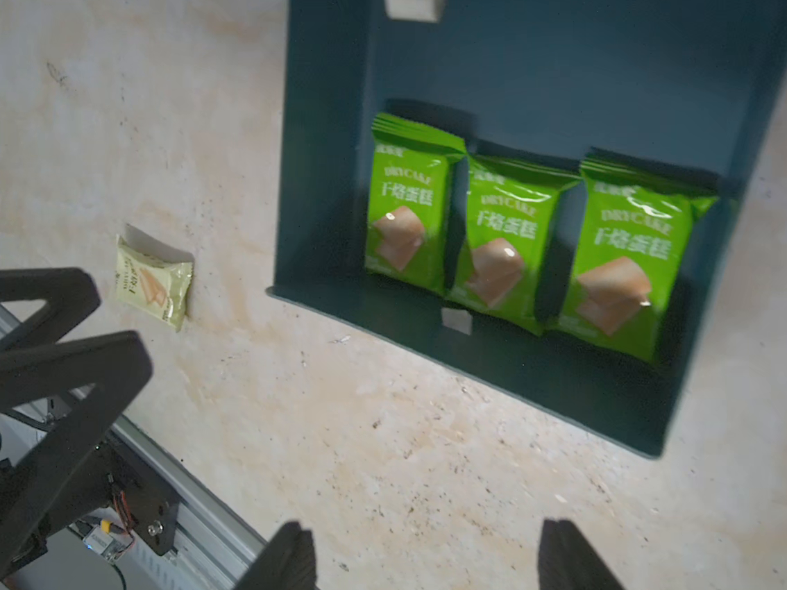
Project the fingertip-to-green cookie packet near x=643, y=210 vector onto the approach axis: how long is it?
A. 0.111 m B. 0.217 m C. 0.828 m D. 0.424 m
A. 0.111 m
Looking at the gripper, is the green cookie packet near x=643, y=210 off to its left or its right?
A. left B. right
B. right
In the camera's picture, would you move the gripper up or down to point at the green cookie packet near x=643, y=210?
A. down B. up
B. up
